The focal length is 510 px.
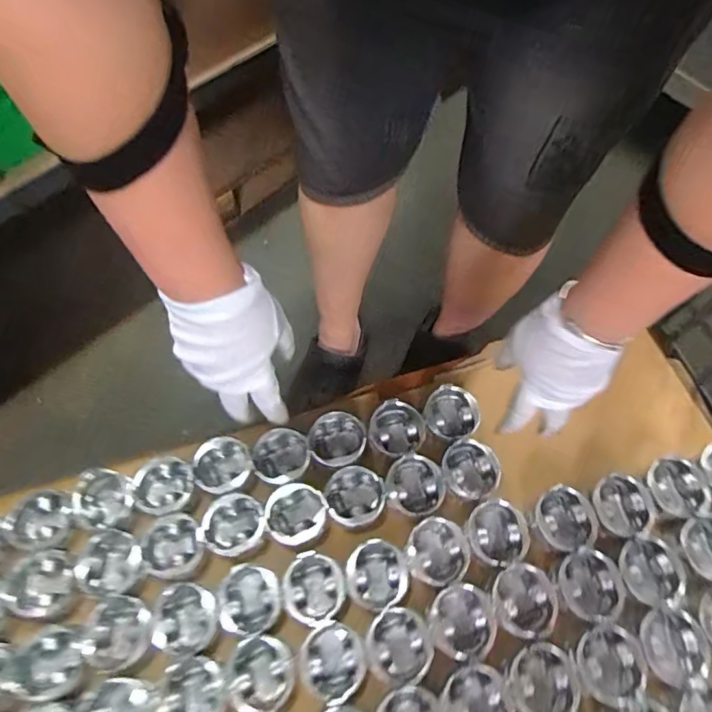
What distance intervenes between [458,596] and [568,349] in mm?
338

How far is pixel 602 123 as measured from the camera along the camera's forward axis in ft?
1.468

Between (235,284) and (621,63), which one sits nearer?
(235,284)

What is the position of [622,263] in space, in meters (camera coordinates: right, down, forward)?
(0.186, -0.065, 0.357)

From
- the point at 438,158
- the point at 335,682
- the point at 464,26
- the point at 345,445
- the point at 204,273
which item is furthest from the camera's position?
the point at 438,158

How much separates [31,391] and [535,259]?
952 millimetres

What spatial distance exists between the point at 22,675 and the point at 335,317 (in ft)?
1.943

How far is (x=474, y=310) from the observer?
0.774 metres

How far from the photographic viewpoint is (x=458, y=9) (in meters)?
0.492

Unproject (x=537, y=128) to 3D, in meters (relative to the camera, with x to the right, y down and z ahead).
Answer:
(0.162, -0.203, 0.456)

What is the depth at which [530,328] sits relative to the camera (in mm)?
422

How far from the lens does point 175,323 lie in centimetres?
39.4

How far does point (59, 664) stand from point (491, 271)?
70.4cm

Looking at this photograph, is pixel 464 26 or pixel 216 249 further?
pixel 464 26

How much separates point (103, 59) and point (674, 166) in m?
0.301

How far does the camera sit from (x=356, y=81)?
0.512 meters

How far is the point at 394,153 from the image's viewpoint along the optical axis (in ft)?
1.892

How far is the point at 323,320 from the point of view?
2.733ft

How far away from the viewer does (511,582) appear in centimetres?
60.1

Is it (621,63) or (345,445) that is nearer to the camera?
(621,63)

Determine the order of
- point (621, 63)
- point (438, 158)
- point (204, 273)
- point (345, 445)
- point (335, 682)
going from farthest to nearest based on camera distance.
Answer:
point (438, 158), point (345, 445), point (335, 682), point (621, 63), point (204, 273)

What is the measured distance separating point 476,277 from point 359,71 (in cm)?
31.8

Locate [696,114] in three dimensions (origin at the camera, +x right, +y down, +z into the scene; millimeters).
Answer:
(181, -129, 272)
